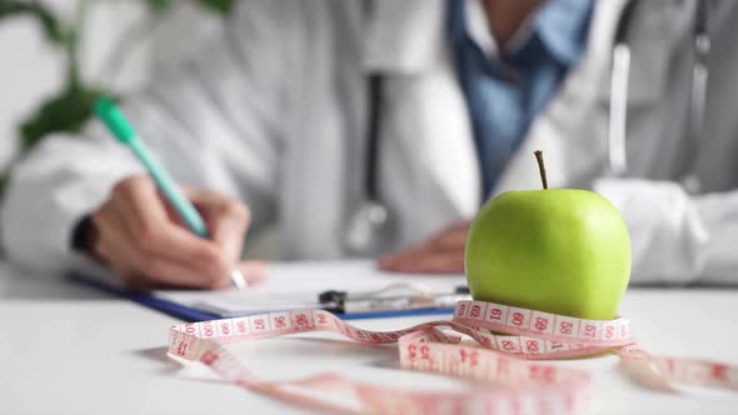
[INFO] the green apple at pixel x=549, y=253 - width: 3.0 inches
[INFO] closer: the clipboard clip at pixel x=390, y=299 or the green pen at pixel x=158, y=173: The clipboard clip
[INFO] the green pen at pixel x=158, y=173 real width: 0.4 inches
